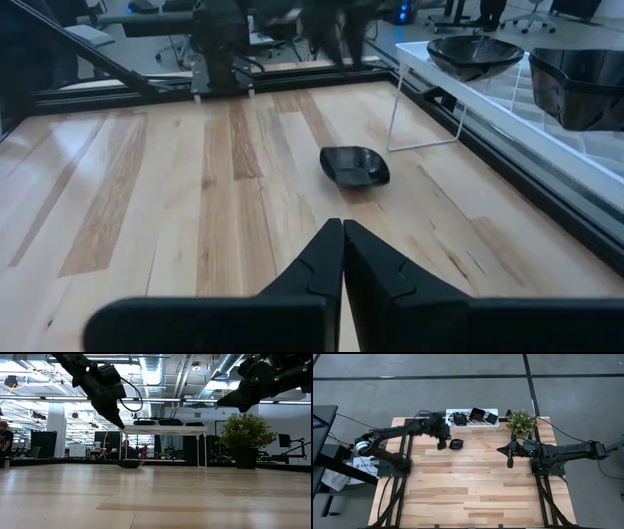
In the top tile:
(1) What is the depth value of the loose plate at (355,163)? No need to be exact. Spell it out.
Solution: Forty-one centimetres
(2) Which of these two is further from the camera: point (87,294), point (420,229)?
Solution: Point (420,229)
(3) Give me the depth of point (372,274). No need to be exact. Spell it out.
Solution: Seven centimetres
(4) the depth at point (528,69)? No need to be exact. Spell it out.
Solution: Thirty-four centimetres
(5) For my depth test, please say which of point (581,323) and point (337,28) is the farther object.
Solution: Point (337,28)
